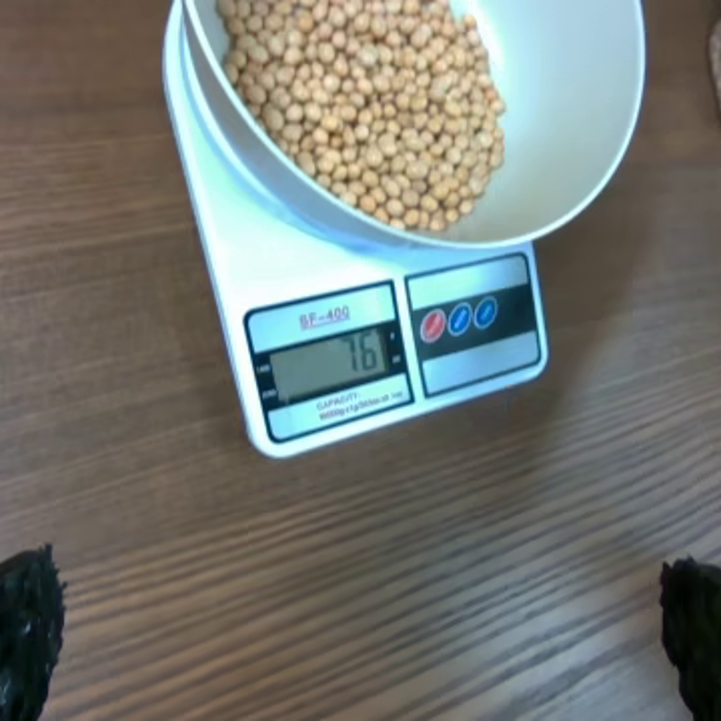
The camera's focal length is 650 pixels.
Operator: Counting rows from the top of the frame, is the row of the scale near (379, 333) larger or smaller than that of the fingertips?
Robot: The row number is smaller for the scale near (379, 333).
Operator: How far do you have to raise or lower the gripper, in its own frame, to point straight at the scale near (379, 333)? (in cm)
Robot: It's 4.0 centimetres down in the gripper's frame.
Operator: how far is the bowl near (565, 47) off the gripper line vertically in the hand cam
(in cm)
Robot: I'd say 7.1 centimetres up.
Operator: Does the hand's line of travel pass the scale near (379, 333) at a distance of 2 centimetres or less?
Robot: no
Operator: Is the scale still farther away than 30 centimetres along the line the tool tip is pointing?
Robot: no
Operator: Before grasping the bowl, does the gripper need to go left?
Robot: no
